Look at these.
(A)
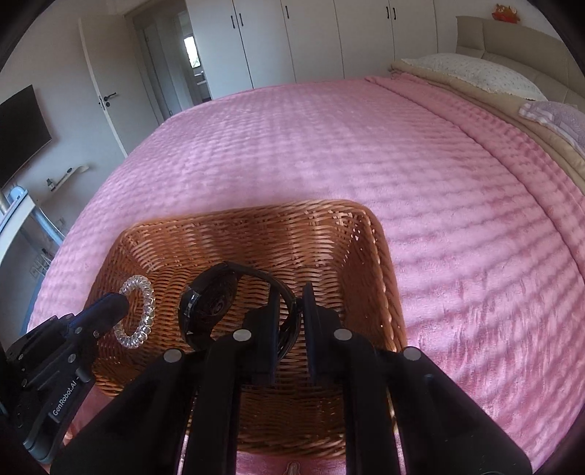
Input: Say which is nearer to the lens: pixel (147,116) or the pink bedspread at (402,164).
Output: the pink bedspread at (402,164)
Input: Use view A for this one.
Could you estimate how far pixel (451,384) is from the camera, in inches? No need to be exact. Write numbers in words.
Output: two inches
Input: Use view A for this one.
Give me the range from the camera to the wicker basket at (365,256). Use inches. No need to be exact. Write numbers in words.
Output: seven inches
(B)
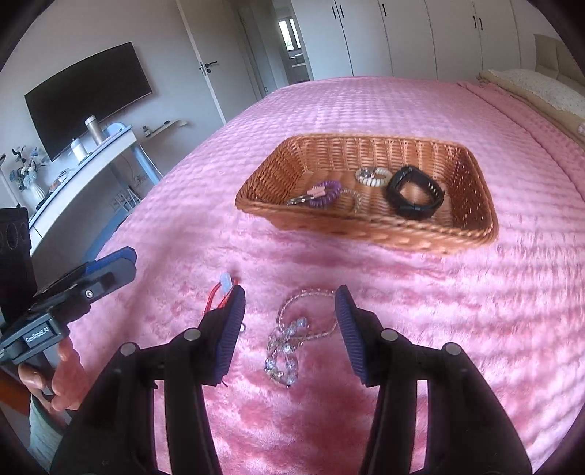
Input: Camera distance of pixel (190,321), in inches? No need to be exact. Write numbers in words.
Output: nine inches
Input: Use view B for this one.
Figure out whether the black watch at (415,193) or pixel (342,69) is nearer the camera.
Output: the black watch at (415,193)
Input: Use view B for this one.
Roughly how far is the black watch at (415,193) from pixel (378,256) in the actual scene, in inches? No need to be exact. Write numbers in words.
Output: four inches
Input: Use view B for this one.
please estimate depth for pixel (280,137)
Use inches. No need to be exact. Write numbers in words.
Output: twenty inches
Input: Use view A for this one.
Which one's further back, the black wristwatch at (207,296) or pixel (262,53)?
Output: pixel (262,53)
